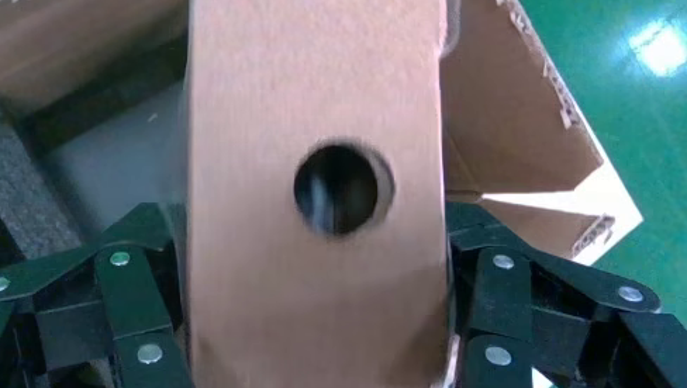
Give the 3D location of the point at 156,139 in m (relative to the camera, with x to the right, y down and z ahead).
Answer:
(-0.174, -0.051, 0.556)

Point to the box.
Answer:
[313, 31]

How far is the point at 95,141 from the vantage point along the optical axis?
538 mm

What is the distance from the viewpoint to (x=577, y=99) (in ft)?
2.228

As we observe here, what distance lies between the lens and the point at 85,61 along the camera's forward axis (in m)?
0.472

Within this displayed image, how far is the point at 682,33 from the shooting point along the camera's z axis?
2.341 feet

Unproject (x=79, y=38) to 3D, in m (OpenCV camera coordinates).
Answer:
(-0.189, -0.112, 0.417)

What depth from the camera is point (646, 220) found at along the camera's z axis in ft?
2.334

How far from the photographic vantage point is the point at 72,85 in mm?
510

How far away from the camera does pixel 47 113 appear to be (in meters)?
0.526

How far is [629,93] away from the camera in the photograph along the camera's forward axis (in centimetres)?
69.7
